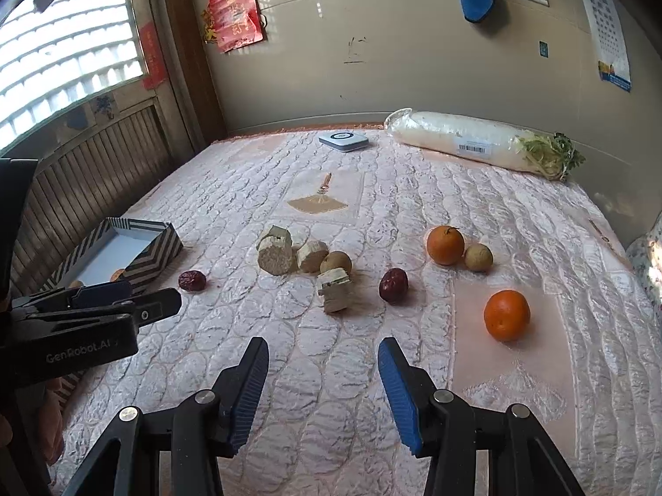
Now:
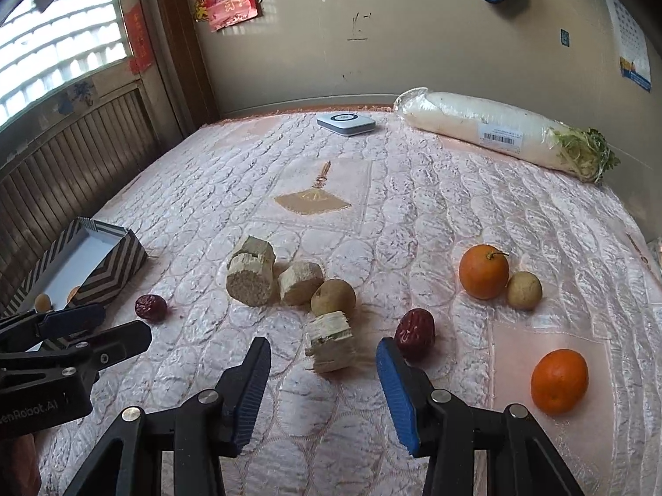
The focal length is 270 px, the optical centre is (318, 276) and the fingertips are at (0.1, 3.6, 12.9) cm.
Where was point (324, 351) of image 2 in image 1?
[331, 292]
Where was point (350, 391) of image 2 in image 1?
[349, 323]
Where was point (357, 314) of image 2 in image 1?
[353, 276]
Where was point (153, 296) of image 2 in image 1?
[195, 271]
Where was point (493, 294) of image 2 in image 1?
[453, 260]
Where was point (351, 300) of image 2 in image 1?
[348, 265]
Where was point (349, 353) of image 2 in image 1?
[348, 294]
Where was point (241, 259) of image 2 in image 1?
[269, 240]
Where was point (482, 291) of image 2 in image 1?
[444, 257]
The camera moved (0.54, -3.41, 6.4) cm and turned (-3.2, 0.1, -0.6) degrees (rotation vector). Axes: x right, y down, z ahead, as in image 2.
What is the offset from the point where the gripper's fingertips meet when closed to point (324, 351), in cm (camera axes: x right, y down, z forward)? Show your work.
Same point in image 1: (331, 292)
Lens distortion: small
Corrected for the turn = (331, 292) rotated by (3.2, -0.1, 0.6) degrees = (330, 277)
Disparity in y = 277 − 351 = -74 px
Pixels from centre = 277 − 276 = 1 px
Depth = (focal length × move down − pixels from centre × move ahead) / disparity = (270 × (-3.41) − 1 × 6.4) / (-74) = (-920.7 − 6.4) / (-74) = -927.1 / (-74) = 12.5 cm
Right of the camera = (x − centre x) × depth / focal length = (324 − 318) × 12.5 / 270 = 0.3 cm
Down from the camera = (y − centre y) × depth / focal length = (351 − 276) × 12.5 / 270 = 3.5 cm
Offset = (right, down, depth) − fingertips = (0.3, 3.5, 12.5) − (0.1, 3.6, 12.9) = (0.2, -0.1, -0.4) cm
Would closing now pinch that exact spot? yes
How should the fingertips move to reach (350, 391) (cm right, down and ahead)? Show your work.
Same point in image 1: (349, 323)
Lens distortion: too large to triangulate
Estimated depth ≈ 12.6 cm
Right of the camera ≈ 1.6 cm
Down from the camera ≈ 5.8 cm
Offset = (right, down, depth) − fingertips = (1.6, 5.8, 12.6) − (0.1, 3.6, 12.9) = (1.5, 2.2, -0.3) cm
Would closing now pinch that exact spot? no
